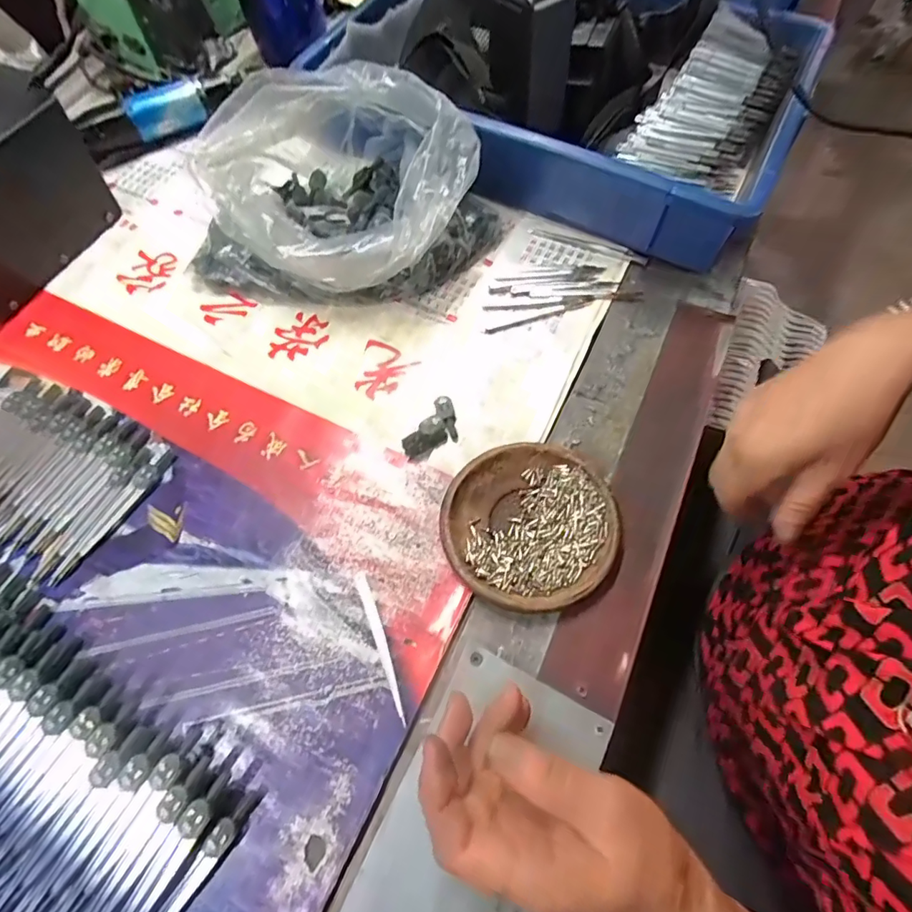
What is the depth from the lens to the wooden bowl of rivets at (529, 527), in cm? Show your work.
Edge pixels: (439, 527), (621, 527)
Actual size across the line of sight ~ 12.4 cm
Size in the image = 621 - 439 = 182 px
Focal length ~ 500 px
Depth = focal length * actual size / size in the image = 500 * 12.4 / 182 = 34.1 cm
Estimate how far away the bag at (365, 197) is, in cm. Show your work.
Edge pixels: (186, 161), (480, 161)
Actual size across the line of sight ~ 24.8 cm
Size in the image = 480 - 186 = 294 px
Depth = focal length * actual size / size in the image = 500 * 24.8 / 294 = 42.2 cm
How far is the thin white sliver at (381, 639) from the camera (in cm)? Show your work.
Edge pixels: (355, 574), (406, 726)
Actual size across the line of sight ~ 10.2 cm
Size in the image = sqrt((406 - 355)**2 + (726 - 574)**2) = 160 px
Depth = focal length * actual size / size in the image = 500 * 10.2 / 160 = 31.9 cm
